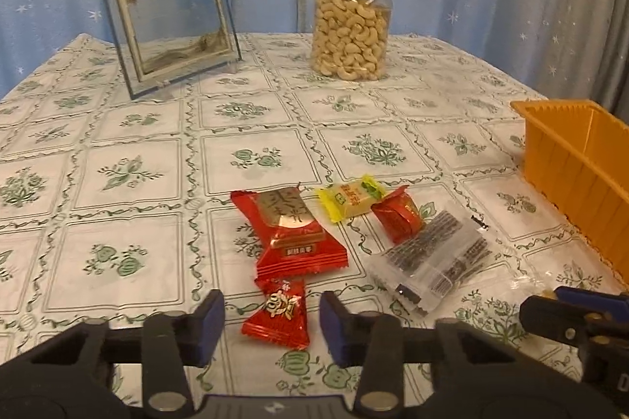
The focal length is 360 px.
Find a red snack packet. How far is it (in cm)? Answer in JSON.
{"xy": [297, 247], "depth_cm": 18.6}
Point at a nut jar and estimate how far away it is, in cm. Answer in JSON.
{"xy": [354, 5], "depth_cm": 36.7}
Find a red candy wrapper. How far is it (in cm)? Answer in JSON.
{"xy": [397, 212], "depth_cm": 20.5}
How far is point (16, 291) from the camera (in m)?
0.175
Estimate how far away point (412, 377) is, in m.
0.146
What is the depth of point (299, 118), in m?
0.330
